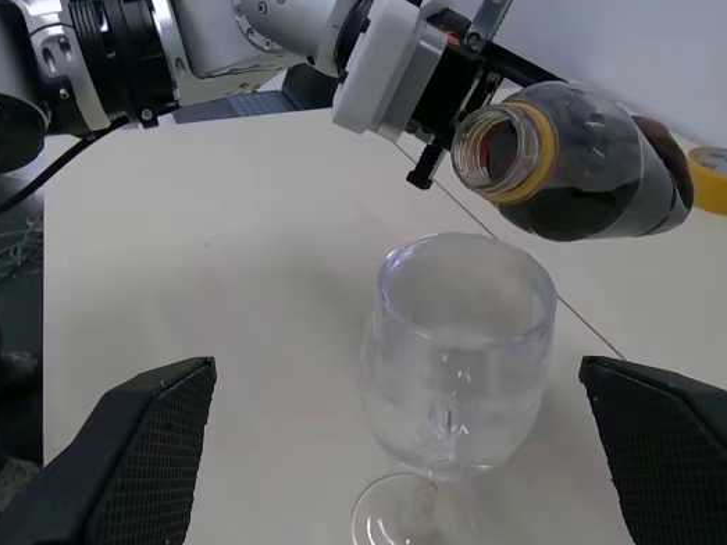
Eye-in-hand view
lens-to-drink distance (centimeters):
18
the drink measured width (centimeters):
5
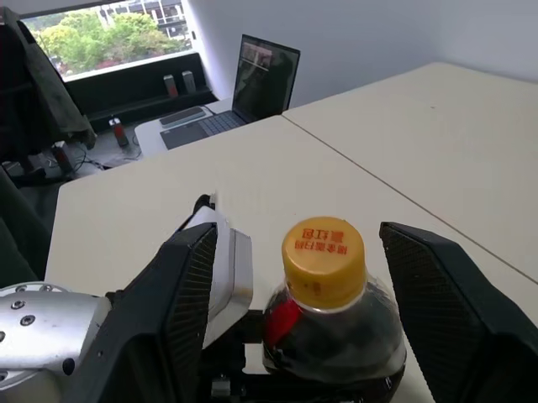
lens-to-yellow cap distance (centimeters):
10
